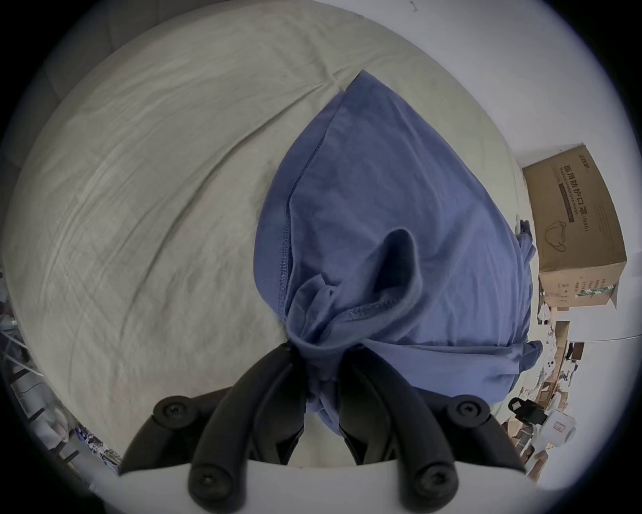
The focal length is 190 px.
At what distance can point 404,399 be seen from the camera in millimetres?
50

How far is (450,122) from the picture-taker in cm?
22.6

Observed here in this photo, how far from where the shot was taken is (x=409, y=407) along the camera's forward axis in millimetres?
46

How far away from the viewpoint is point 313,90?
5.50 inches

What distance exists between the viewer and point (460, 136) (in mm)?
230

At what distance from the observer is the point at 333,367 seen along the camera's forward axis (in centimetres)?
8.6

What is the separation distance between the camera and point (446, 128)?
213 mm
